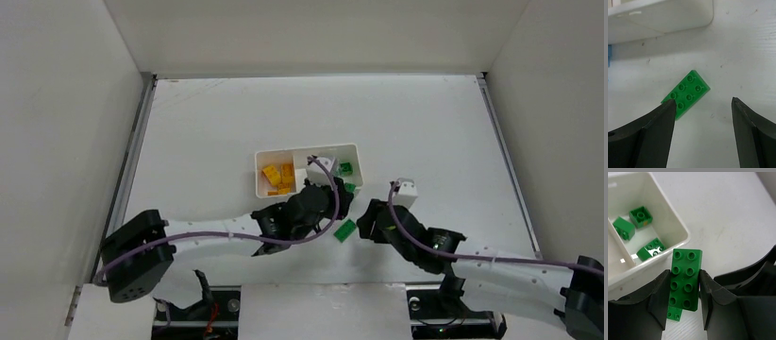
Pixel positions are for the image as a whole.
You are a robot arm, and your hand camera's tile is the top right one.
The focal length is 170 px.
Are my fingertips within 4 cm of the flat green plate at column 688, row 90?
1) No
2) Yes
1)

